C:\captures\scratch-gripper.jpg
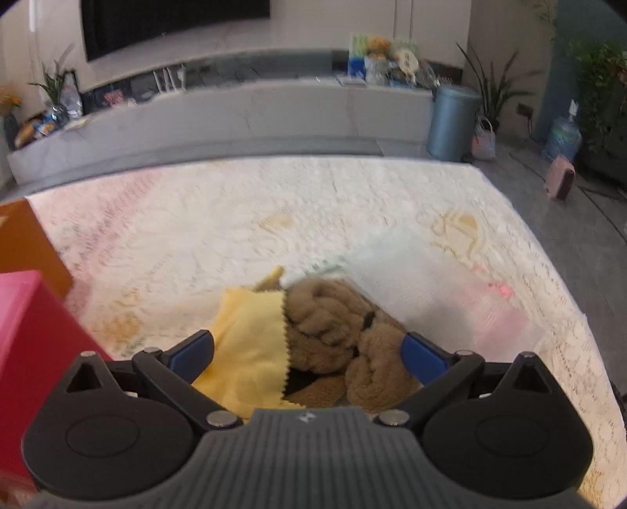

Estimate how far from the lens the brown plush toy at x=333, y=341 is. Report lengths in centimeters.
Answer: 15.7 centimeters
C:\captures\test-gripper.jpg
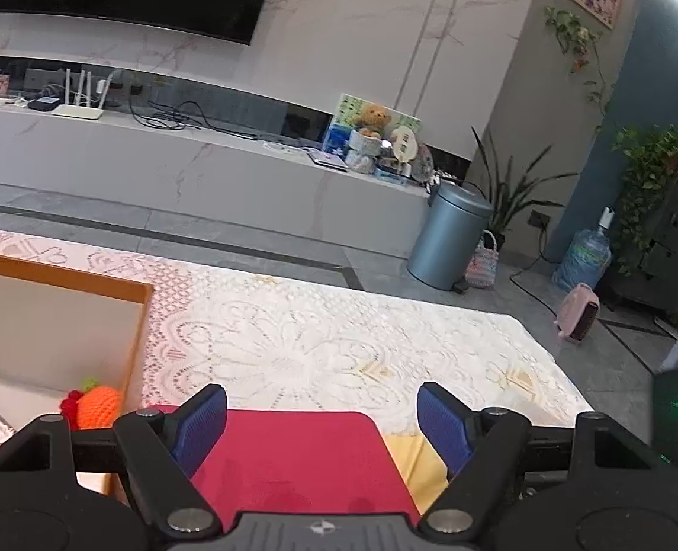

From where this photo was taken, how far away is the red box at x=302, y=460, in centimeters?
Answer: 18.3 centimeters
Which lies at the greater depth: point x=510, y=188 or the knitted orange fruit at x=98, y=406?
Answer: point x=510, y=188
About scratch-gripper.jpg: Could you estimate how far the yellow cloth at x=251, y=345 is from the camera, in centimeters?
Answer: 14.7 centimeters
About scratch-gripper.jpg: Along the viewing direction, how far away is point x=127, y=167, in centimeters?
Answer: 133.5 centimeters
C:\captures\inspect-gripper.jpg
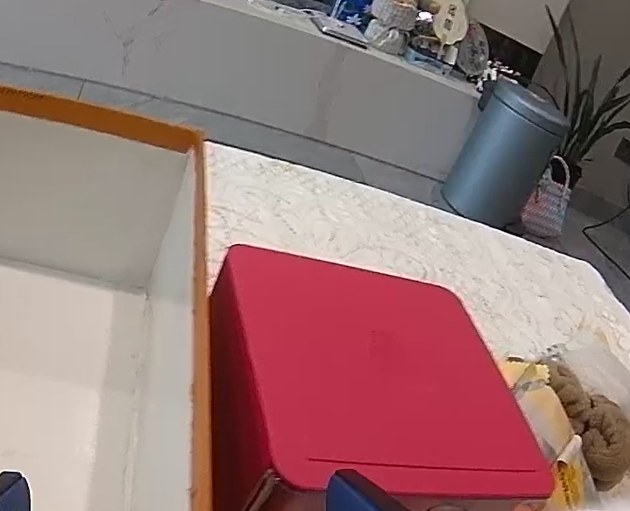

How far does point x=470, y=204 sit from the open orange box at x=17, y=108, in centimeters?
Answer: 167.1 centimeters
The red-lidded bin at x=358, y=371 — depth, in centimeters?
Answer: 24.8 centimeters
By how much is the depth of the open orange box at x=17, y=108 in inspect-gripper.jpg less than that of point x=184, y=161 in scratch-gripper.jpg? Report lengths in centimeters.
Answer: 100.0 centimeters
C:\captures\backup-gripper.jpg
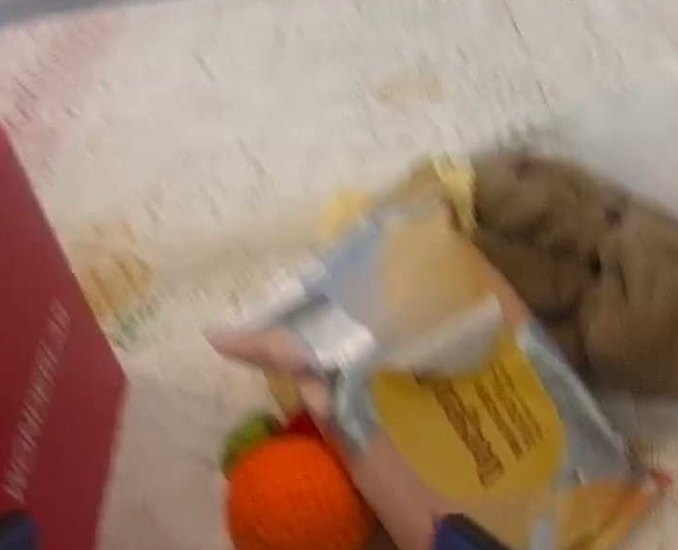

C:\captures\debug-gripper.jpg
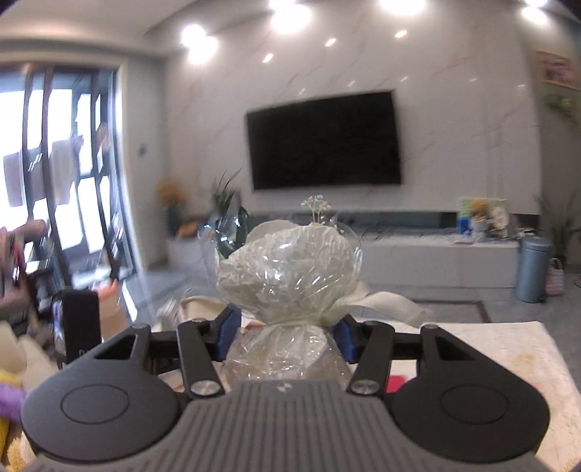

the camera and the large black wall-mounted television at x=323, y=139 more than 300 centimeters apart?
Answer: no
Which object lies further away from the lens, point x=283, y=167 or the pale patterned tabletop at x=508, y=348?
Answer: point x=283, y=167
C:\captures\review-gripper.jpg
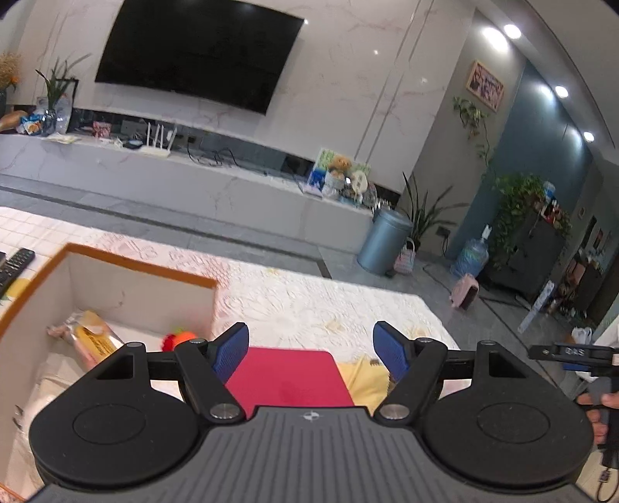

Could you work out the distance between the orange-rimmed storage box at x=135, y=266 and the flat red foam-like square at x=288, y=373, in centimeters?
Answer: 21.9 centimeters
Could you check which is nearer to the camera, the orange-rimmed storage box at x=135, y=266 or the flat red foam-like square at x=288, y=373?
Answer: the flat red foam-like square
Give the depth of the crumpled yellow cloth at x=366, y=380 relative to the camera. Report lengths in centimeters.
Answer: 37.7 centimeters
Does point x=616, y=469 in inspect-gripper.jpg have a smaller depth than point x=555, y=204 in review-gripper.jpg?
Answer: yes
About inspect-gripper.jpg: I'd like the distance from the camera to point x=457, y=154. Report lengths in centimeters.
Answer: 196.2 centimeters
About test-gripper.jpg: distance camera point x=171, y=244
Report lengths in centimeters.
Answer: 136.6 centimeters
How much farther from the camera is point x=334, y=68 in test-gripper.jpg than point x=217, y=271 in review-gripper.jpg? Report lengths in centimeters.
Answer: 114.1 centimeters
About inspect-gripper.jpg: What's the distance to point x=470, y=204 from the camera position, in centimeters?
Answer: 187.6 centimeters
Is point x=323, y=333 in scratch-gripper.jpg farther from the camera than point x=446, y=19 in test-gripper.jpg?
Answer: no
